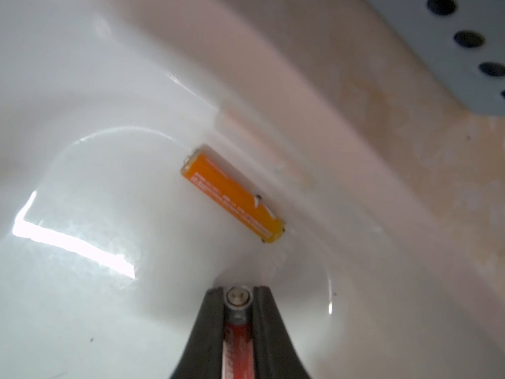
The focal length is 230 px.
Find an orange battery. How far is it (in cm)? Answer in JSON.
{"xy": [200, 171], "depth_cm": 7.8}
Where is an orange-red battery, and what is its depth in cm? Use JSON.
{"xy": [239, 346], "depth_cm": 8.3}
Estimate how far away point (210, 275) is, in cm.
9.8
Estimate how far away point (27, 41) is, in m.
0.066
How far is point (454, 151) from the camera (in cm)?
10.8
